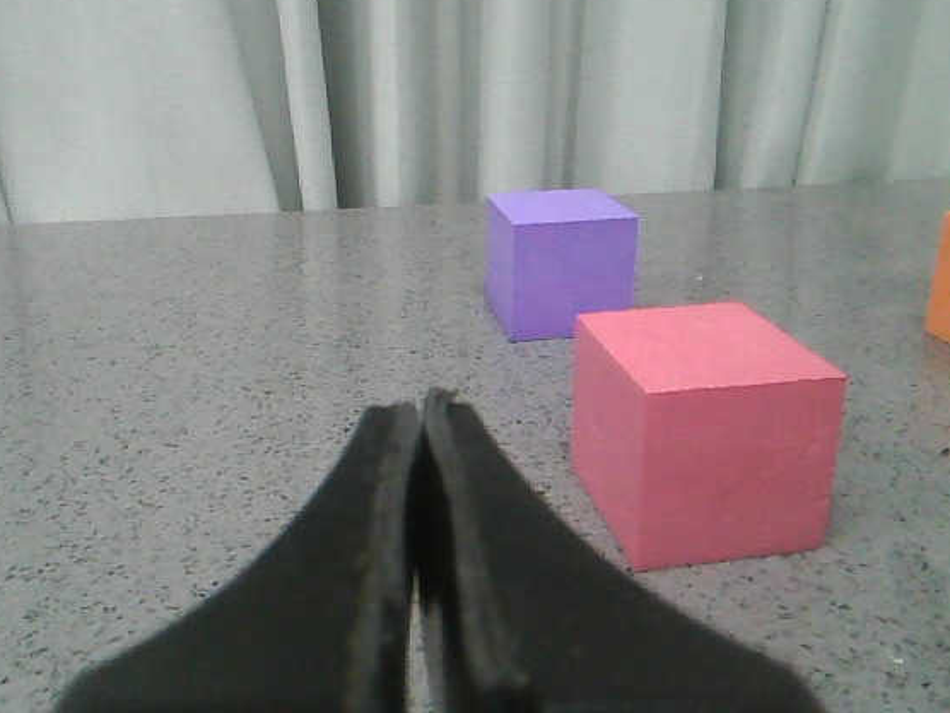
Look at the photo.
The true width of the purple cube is 2.9 inches.
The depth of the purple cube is 15.5 inches.
